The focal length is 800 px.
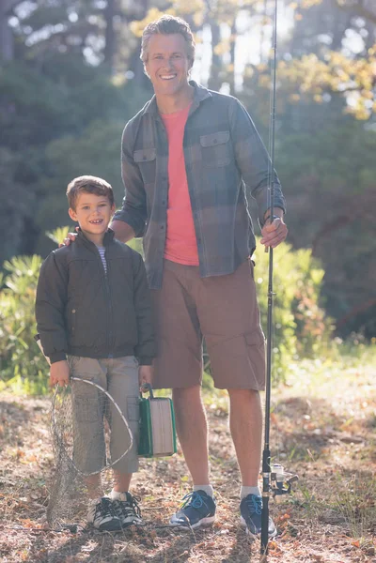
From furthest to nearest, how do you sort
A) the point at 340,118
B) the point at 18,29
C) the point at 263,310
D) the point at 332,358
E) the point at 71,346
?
the point at 18,29, the point at 340,118, the point at 332,358, the point at 263,310, the point at 71,346

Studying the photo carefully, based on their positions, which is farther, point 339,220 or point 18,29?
point 18,29

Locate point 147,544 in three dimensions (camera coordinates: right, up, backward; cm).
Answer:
(-17, -111, -337)

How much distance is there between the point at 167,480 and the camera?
4.47 meters

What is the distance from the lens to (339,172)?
16109mm

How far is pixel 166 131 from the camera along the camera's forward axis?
3.71 m

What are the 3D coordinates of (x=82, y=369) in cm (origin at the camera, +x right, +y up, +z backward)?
(-47, -39, -353)

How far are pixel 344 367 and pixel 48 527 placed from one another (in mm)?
6106

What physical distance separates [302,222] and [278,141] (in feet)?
9.26

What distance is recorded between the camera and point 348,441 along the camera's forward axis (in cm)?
560

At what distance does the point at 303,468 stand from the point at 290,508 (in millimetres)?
968

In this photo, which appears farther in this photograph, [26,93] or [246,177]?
[26,93]

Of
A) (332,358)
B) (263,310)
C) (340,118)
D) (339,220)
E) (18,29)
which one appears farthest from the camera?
(18,29)

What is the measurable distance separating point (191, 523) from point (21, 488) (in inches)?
39.1

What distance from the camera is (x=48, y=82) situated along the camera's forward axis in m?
19.6

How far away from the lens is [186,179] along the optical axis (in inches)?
143

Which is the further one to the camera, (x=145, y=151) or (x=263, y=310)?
(x=263, y=310)

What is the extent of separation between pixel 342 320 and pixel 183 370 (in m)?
10.9

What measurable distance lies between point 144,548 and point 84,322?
98cm

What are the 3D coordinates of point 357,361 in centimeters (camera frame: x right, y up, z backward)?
(200, -95, -945)

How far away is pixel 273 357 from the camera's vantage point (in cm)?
812

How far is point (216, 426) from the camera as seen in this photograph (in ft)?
19.2

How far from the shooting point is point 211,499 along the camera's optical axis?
3.67 meters
